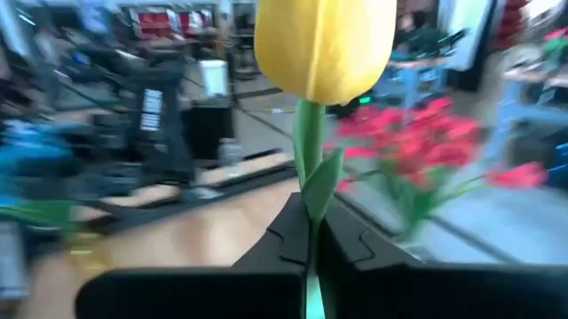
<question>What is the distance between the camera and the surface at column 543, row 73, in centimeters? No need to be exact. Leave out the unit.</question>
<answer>238</answer>
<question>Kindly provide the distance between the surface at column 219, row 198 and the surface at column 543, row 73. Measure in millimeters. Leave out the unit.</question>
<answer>2920</answer>
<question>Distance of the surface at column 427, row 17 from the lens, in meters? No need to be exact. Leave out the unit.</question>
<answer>3.27</answer>
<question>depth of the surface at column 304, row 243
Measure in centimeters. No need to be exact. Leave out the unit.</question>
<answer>7</answer>
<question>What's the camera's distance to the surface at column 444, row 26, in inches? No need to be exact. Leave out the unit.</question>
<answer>127</answer>
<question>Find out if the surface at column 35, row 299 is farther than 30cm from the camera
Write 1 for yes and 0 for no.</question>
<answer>1</answer>
